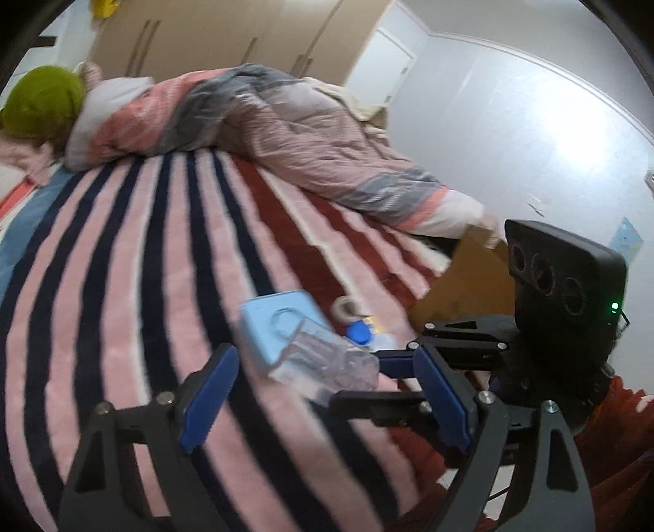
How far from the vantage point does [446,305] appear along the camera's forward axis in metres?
0.334

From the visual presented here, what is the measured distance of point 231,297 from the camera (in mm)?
273

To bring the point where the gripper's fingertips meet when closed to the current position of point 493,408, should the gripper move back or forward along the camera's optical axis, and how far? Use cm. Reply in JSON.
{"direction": "back", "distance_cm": 6.8}

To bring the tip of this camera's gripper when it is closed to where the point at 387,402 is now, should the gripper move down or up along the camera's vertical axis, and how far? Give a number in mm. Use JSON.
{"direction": "down", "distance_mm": 29}

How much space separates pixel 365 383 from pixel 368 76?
3.202 m

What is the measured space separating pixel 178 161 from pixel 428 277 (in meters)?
0.656

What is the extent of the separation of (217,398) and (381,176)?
2.418ft

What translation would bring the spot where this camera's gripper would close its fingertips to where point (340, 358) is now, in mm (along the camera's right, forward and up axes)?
(9, 10, -13)

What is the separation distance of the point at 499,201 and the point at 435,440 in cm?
233.9

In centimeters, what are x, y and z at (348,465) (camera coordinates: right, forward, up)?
(2.1, 18.1, -17.2)

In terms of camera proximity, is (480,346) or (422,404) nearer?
(422,404)

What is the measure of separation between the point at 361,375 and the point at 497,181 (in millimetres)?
2378

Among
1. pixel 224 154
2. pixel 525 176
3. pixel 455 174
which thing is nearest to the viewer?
pixel 224 154

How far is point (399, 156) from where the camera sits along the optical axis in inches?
38.23

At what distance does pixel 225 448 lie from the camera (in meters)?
0.152

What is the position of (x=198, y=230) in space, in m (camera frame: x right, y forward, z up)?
(-0.188, 0.333, 0.069)

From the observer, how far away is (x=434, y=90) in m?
2.064

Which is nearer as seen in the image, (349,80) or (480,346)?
(480,346)

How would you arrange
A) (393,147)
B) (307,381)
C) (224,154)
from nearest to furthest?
(307,381)
(224,154)
(393,147)

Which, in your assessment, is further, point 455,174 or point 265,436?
point 455,174

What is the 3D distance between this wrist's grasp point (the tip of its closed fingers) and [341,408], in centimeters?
3.7

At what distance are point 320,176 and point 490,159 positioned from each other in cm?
206.2

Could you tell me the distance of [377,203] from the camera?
0.643 metres

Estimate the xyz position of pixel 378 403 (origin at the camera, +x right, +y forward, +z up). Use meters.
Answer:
(0.027, 0.113, -0.064)

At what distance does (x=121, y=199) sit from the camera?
30.1cm

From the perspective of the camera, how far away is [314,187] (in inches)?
24.90

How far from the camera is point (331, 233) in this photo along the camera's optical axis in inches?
19.18
